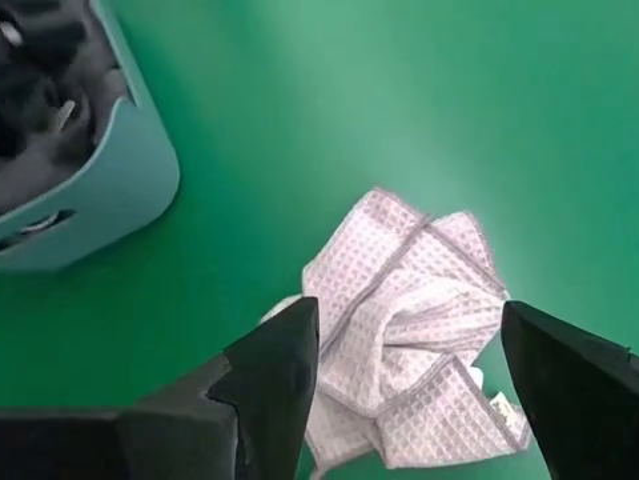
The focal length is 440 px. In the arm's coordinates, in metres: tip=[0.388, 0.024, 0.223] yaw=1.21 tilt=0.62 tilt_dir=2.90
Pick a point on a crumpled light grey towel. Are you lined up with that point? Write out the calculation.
Crumpled light grey towel: pixel (408, 327)
Going straight down, the gripper lands at: (412, 340)
Gap right in the picture ≈ -0.003 m
Gap up in the picture ≈ 0.008 m
Picture right, in the arm's axes = (cos(yaw), sin(yaw)) = (cos(1.21), sin(1.21)) = (0.353, 0.936)
Picture up, in the arm's axes = (-sin(yaw), cos(yaw)) = (-0.936, 0.353)
Move = gap right × picture right + gap up × picture up = -0.003 × (0.353, 0.936) + 0.008 × (-0.936, 0.353) = (-0.009, 0.000) m
New position = tip + move = (0.388, 0.024) + (-0.009, 0.000) = (0.379, 0.024) m
Length of the move = √((-0.009)² + 0.000²) = 0.009 m
Lined up (within 0.02 m)? 0.009 < 0.02, so yes
